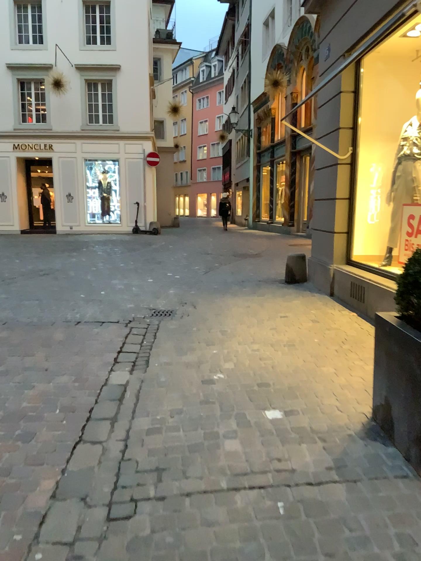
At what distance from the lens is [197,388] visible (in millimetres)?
3041

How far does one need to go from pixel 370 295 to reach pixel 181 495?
3408 mm

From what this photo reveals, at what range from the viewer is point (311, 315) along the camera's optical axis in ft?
15.5

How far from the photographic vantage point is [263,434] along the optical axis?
95.4 inches

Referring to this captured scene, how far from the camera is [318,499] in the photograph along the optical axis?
1.89 metres

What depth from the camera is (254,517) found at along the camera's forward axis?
71.2 inches

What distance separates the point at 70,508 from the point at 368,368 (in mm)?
2217

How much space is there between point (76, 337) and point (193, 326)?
1069 millimetres

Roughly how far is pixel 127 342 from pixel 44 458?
1.81 m

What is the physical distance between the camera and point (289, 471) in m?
2.09

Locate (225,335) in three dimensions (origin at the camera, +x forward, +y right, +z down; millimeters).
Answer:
(4156, 145, 543)

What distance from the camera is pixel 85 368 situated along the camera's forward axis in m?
3.41

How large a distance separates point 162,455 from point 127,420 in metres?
0.44

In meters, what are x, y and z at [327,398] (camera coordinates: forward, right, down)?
(2.81, 0.71, 0.75)

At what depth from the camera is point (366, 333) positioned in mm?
4137

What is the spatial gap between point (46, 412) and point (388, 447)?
6.13ft

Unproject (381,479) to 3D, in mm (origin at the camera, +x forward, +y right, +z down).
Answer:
(2006, 739, 884)

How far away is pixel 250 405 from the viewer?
276 cm
